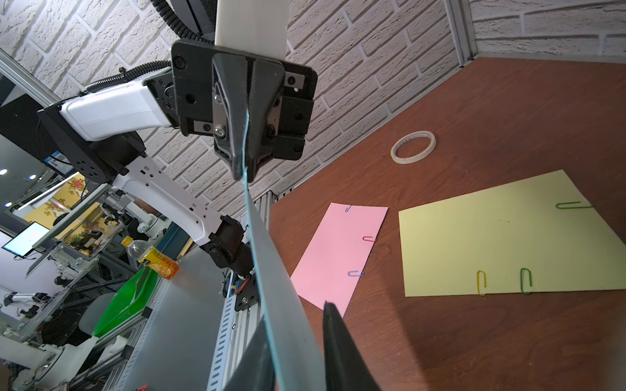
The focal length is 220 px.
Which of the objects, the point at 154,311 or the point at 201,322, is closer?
the point at 201,322

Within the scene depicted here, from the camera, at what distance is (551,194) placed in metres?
0.28

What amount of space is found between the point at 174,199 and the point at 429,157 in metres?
0.52

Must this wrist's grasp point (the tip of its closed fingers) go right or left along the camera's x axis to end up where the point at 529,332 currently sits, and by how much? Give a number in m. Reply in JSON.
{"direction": "right", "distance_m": 0.221}

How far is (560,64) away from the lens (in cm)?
39.4

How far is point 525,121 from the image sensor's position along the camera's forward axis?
0.36 m

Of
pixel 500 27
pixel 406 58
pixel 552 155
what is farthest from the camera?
pixel 406 58

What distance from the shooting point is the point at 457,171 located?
1.248 ft

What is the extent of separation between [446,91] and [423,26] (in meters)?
0.20

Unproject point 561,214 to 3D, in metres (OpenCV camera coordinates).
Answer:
(0.304, 0.025, 0.257)

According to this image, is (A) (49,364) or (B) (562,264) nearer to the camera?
(B) (562,264)

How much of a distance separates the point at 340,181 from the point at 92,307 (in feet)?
4.80

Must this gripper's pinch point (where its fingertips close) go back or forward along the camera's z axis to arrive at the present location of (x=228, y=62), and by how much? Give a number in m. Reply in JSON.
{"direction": "forward", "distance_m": 0.050}

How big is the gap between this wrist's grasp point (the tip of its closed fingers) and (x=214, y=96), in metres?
0.15

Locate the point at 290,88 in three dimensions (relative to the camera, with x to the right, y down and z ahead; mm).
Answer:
(-9, -79, 180)

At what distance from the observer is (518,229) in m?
0.27

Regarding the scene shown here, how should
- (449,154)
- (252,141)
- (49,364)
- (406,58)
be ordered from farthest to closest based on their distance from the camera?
1. (49,364)
2. (406,58)
3. (449,154)
4. (252,141)

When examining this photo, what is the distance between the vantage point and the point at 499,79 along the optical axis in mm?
463

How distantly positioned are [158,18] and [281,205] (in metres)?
0.55

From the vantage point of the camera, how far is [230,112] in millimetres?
132

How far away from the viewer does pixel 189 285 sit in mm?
713

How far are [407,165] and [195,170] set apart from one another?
0.66 meters

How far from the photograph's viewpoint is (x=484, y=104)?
44.3 centimetres

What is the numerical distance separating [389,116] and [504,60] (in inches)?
11.12

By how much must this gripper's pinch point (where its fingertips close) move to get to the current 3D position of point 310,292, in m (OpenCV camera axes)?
(0.015, 0.122, 0.309)

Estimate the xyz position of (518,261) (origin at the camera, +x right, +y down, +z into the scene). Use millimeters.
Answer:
(249, 75, 252)

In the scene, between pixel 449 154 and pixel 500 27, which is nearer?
pixel 449 154
